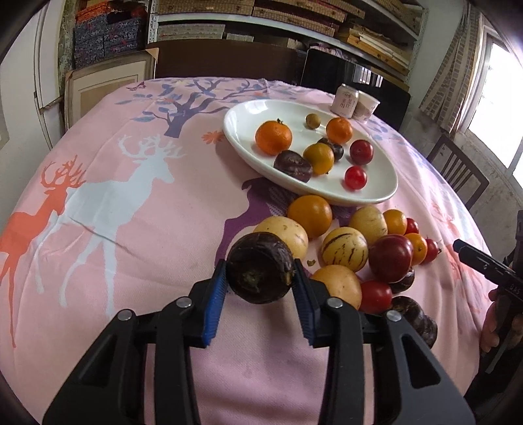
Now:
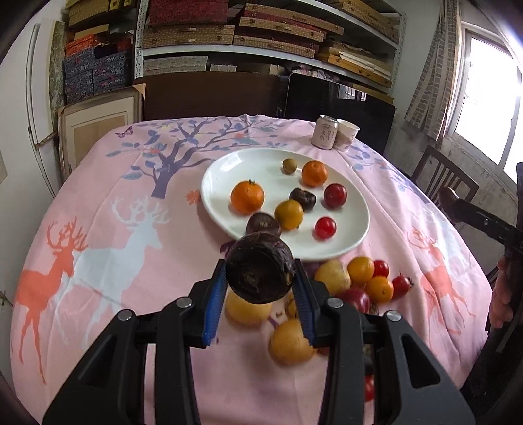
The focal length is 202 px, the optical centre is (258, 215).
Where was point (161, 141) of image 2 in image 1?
[176, 92]
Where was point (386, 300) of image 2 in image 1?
[420, 258]
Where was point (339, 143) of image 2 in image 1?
[359, 114]
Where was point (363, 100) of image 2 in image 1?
[378, 85]
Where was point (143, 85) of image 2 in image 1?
[156, 49]
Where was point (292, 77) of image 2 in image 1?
[310, 53]
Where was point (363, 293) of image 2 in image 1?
[405, 242]
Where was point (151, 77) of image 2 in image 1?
[165, 43]
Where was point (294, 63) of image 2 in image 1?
[313, 40]
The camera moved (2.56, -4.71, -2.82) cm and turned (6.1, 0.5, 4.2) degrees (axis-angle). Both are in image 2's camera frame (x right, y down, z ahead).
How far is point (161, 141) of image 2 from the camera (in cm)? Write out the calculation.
Same point in image 1: (176, 92)
Lens distortion: too large to triangulate
Estimated depth ~ 43.5 cm
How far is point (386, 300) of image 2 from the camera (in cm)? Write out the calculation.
Same point in image 1: (420, 258)
Lens distortion: too large to triangulate
Estimated depth ~ 18.0 cm
